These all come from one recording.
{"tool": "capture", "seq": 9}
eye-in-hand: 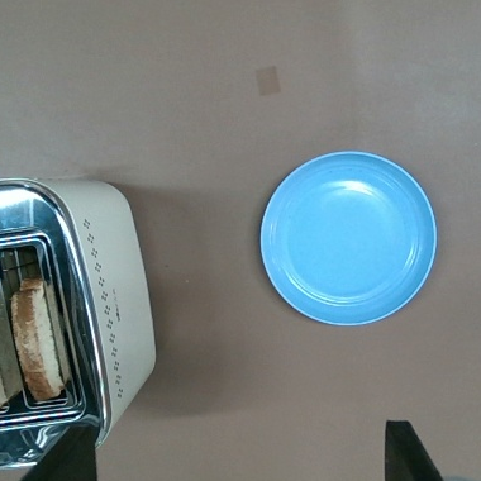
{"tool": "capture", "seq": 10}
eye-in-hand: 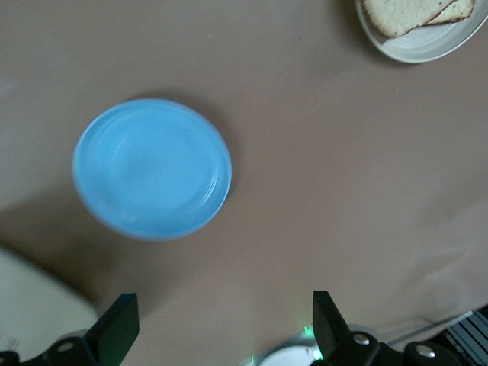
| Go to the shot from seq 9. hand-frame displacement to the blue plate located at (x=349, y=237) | 9.7 cm to the right, 3.9 cm up and 41.1 cm forward |
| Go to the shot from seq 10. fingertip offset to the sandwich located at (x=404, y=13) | 20.6 cm to the right, 25.9 cm up and 22.4 cm forward |
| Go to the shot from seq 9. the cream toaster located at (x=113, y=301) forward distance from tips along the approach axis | 29.5 cm |
